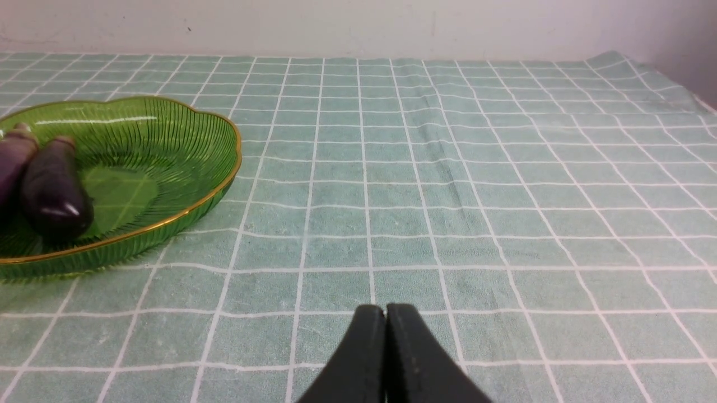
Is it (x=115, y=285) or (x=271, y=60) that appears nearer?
(x=115, y=285)

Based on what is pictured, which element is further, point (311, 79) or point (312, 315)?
point (311, 79)

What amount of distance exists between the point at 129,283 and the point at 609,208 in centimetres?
37.1

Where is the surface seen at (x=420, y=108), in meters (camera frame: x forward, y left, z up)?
(0.590, -0.060, 0.118)

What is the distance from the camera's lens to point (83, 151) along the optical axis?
46.4 centimetres

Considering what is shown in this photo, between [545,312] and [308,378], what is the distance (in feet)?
0.506

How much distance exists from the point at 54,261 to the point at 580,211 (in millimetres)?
380

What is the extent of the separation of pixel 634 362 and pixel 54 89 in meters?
0.658

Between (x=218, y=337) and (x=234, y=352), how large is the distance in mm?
15

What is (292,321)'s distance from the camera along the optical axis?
1.014 ft

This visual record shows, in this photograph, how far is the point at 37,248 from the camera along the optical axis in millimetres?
355

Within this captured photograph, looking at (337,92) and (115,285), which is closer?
(115,285)

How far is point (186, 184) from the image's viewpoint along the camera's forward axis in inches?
17.01

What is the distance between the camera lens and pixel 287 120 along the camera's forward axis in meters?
0.554

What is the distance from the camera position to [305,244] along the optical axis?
37.3 centimetres

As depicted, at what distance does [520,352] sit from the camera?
29.4 centimetres

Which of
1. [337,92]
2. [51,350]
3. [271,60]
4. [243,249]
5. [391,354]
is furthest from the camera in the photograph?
[271,60]

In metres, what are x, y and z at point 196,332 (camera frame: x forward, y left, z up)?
(0.298, 0.101, -0.071)

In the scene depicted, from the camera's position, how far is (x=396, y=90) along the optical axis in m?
0.639

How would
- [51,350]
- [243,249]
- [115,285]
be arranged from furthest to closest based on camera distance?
[243,249] → [115,285] → [51,350]

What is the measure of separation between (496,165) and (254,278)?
26.0 centimetres

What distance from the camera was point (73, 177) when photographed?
1.224 feet

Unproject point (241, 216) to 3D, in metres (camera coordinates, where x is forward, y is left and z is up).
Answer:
(0.395, 0.099, -0.005)
